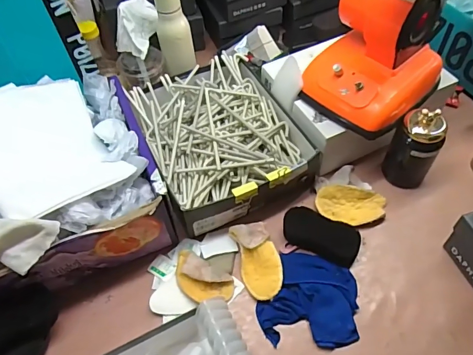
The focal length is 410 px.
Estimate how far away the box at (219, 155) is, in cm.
77.9
